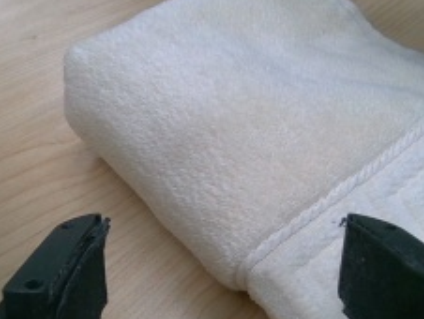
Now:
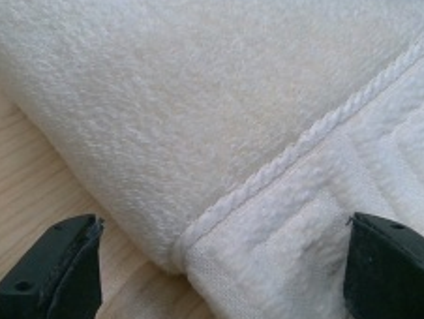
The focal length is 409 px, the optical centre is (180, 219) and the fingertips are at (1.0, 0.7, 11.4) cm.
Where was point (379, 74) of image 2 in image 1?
[384, 152]
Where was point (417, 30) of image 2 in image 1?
[411, 122]
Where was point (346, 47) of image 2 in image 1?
[360, 133]
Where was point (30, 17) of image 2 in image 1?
[131, 104]
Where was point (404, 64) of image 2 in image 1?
[402, 146]
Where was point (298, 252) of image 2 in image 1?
[332, 273]
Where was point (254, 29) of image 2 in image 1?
[294, 118]
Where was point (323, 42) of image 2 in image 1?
[344, 129]
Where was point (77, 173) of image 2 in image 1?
[160, 216]
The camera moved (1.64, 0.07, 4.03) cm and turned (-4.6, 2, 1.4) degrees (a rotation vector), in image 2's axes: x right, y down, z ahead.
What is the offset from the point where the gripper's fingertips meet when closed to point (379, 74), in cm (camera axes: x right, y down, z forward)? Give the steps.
In image 1: (384, 152)
Lens distortion: small
Without the rotation = (384, 152) rotated by (4.6, -2, -1.4) degrees = (368, 114)
Parallax in y = 114 − 74 = 40 px
Pixels from centre = 114 − 219 = -105 px
Depth = (focal length × move down − pixels from centre × move ahead) ÷ parallax = (409 × 0.07 − (-105) × 4.03) ÷ 40 = (28.63 − (-423.15)) ÷ 40 = 451.78 ÷ 40 = 11.3 cm
Right of the camera = (x − centre x) × depth ÷ focal length = (379 − 180) × 11.3 ÷ 409 = 5.5 cm
Down from the camera = (y − centre y) × depth ÷ focal length = (74 − 219) × 11.3 ÷ 409 = -4.0 cm
From the fingertips = (right, down, depth) − fingertips = (5.5, -4.0, 11.3) − (1.0, 0.7, 11.4) = (4.5, -4.7, -0.1) cm
Would closing now pinch that exact spot? no
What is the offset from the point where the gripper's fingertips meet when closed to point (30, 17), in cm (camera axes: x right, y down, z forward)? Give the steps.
In image 1: (131, 104)
Lens distortion: small
Without the rotation = (131, 104) rotated by (4.6, -2, -1.4) degrees = (112, 68)
Parallax in x = 112 − 30 = 82 px
Pixels from centre = 112 − 180 = -68 px
Depth = (focal length × move right − pixels from centre × move ahead) ÷ parallax = (409 × 1.64 − (-68) × 4.03) ÷ 82 = (670.76 − (-274.04)) ÷ 82 = 944.8 ÷ 82 = 11.5 cm
Right of the camera = (x − centre x) × depth ÷ focal length = (30 − 180) × 11.5 ÷ 409 = -4.2 cm
Down from the camera = (y − centre y) × depth ÷ focal length = (17 − 219) × 11.5 ÷ 409 = -5.7 cm
From the fingertips = (right, down, depth) − fingertips = (-4.2, -5.7, 11.5) − (1.0, 0.7, 11.4) = (-5.2, -6.4, 0.1) cm
Would closing now pinch that exact spot? no
